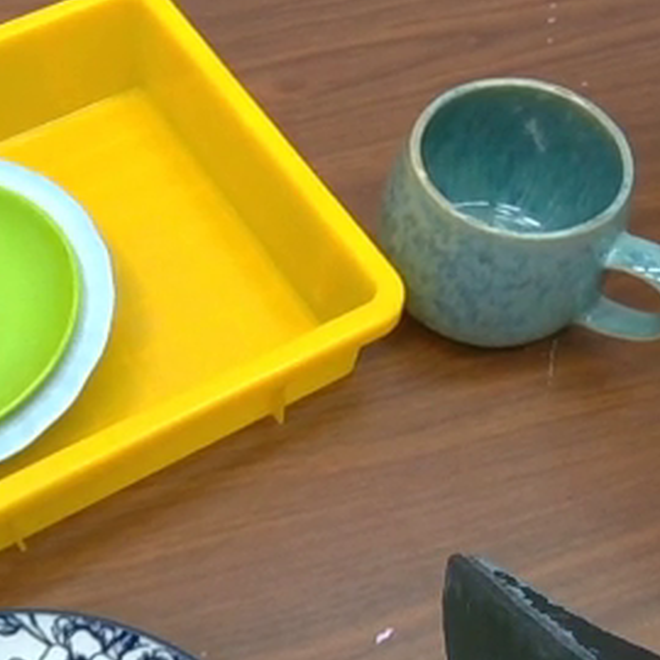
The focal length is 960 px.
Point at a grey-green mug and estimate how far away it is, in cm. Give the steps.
Pixel: (512, 177)
Edges: (531, 82), (540, 336)
Size in the image = sqrt((540 - 531)^2 + (336 - 82)^2) = 254 px
True size ≈ 11.2 cm
Depth = focal length * true size / size in the image = 960 * 11.2 / 254 = 42.3 cm
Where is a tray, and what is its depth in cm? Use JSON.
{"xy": [257, 289], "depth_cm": 46.6}
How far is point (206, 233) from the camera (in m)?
0.48
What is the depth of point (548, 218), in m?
0.46
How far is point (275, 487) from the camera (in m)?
0.42
